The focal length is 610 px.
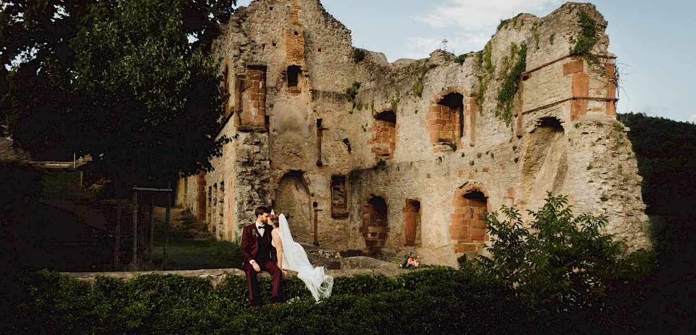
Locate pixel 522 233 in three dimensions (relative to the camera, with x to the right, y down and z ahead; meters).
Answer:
(2.48, 0.94, 8.65)

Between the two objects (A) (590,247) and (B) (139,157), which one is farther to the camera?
(B) (139,157)

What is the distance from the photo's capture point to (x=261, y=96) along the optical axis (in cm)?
1817

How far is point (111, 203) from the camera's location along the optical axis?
2270cm

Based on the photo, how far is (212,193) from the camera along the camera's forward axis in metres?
21.6

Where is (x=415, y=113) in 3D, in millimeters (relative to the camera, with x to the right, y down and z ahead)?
(2060, -1640, 18578)

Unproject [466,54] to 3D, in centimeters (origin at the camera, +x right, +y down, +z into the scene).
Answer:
(320, -305, 1644)

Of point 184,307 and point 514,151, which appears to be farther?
point 514,151

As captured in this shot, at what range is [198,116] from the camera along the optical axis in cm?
1225

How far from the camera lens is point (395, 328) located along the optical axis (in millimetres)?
7644

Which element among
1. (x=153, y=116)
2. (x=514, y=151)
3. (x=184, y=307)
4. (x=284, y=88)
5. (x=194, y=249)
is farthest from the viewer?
(x=284, y=88)

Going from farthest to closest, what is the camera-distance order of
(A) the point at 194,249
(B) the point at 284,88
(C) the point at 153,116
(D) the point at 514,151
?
(B) the point at 284,88, (A) the point at 194,249, (D) the point at 514,151, (C) the point at 153,116

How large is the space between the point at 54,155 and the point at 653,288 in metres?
26.5

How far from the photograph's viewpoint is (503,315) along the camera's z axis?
330 inches

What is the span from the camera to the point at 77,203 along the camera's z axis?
21858 mm

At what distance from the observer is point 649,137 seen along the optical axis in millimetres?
18703

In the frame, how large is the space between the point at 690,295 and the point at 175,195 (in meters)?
23.8

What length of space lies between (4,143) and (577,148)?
1895cm

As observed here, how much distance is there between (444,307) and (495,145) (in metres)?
7.80

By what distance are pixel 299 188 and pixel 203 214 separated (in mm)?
4571

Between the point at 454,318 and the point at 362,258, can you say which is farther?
the point at 362,258

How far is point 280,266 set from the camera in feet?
28.1

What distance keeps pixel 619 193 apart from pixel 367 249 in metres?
9.72
